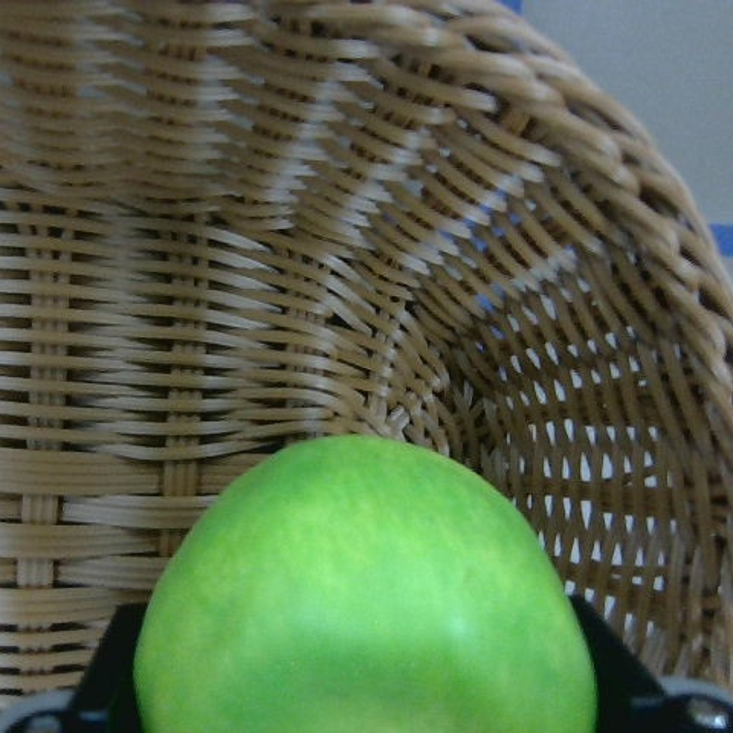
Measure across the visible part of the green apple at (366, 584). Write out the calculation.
Real size ≈ 7.3 cm
Opposite edges: (158, 584), (561, 584)
Size in the image = 561 - 158 = 403 px
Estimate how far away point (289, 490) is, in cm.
13.0
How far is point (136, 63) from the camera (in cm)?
14.1
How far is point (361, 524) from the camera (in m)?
0.121
